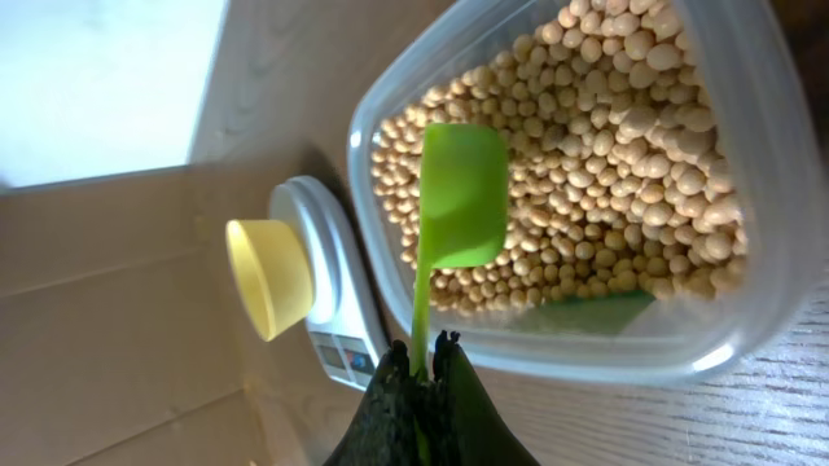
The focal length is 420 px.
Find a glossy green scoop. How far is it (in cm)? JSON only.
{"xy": [463, 194], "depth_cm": 11.2}
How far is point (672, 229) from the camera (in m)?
0.112
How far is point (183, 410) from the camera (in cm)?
100.9
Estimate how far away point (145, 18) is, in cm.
52.4
